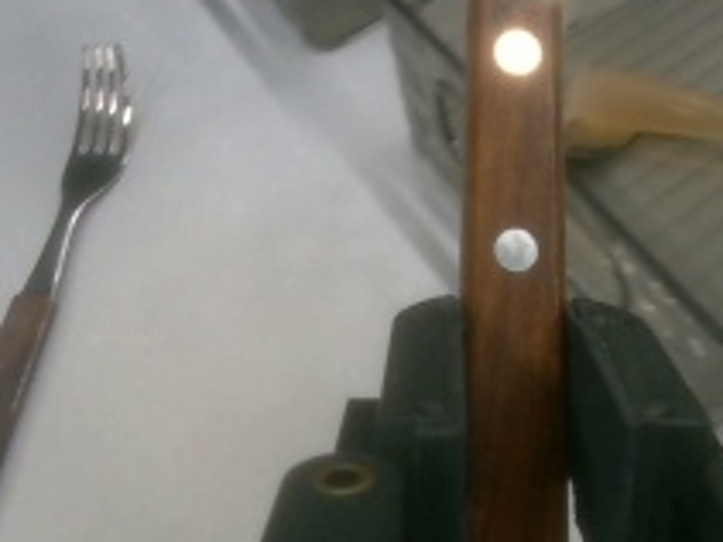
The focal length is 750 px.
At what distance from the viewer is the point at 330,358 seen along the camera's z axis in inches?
9.71

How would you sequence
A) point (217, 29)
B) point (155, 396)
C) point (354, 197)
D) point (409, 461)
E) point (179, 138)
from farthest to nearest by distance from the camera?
point (217, 29) > point (179, 138) > point (354, 197) > point (155, 396) > point (409, 461)

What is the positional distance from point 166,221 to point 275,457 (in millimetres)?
102

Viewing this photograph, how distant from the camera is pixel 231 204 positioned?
284 mm

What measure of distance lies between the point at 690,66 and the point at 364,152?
127 mm

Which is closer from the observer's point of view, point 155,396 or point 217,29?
point 155,396

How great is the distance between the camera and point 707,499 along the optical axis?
0.06 m

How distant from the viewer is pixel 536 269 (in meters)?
0.09

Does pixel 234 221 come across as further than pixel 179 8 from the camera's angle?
No

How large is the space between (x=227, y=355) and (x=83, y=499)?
0.204 ft

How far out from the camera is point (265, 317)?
0.849 feet

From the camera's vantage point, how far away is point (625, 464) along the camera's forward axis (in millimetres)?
66

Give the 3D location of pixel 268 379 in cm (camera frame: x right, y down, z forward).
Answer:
(-3.0, 3.6, 24.7)

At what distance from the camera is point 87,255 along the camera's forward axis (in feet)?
0.94

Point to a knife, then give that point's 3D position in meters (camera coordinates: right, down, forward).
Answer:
(512, 310), at (0.018, 0.005, 0.086)

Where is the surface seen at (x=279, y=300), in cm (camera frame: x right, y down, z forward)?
(-2.7, 1.0, 26.1)

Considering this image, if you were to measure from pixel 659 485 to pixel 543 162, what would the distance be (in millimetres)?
40

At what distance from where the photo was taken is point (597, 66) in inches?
11.07
